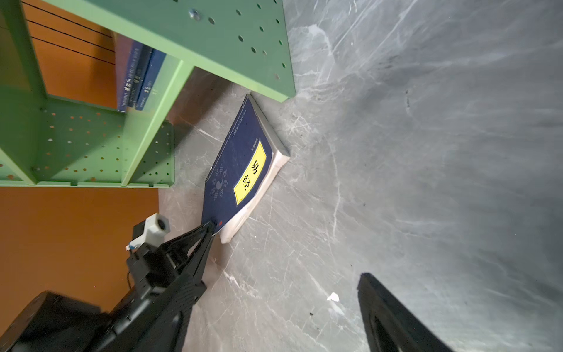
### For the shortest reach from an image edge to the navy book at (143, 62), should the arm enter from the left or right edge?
left

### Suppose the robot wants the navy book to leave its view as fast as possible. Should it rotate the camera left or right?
right

